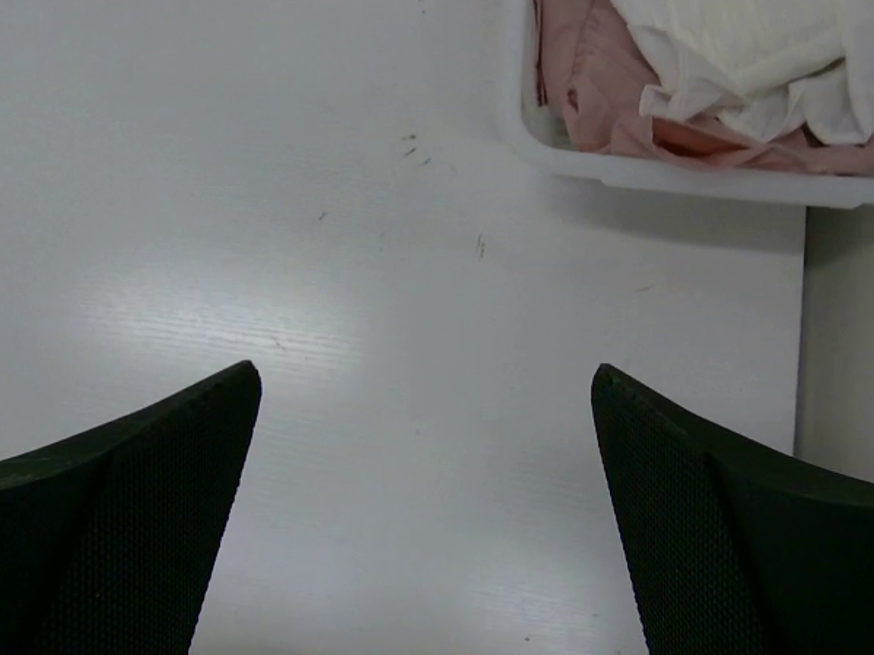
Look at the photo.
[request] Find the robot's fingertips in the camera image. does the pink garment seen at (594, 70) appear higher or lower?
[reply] higher
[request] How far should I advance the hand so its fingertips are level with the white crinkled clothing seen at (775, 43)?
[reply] 26.4 centimetres
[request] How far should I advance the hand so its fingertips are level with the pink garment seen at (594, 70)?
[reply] 25.6 centimetres
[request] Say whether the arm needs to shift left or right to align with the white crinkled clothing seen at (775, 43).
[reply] right
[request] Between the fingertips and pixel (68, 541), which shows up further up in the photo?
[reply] the fingertips
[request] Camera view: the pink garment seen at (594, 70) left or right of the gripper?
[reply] right
